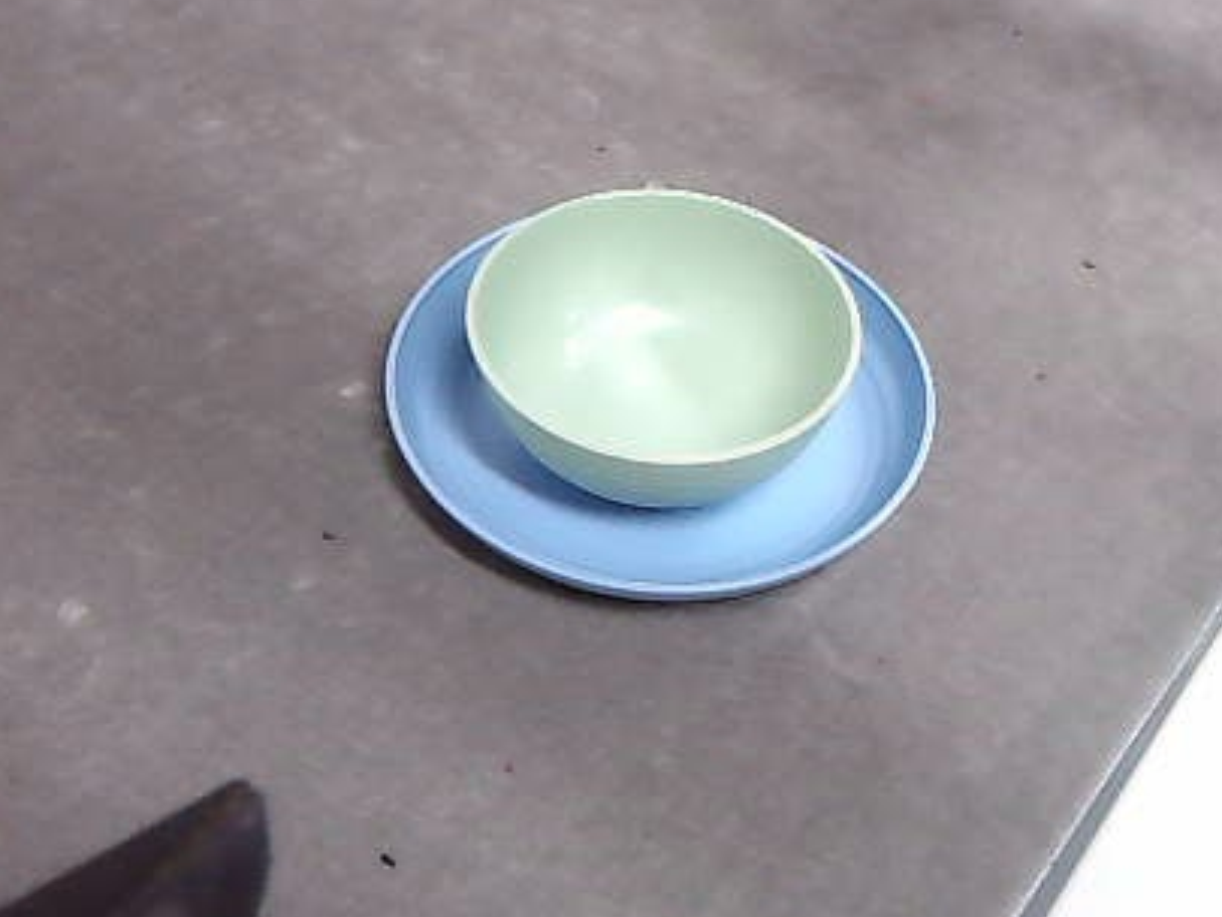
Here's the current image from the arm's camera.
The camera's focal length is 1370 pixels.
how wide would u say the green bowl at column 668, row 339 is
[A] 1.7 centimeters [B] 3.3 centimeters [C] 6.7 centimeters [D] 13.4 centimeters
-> [D]
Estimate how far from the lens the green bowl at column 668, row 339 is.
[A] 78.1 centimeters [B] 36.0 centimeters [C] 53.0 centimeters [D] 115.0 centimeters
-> [C]
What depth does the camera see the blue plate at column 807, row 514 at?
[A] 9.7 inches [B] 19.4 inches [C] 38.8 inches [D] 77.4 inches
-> [B]
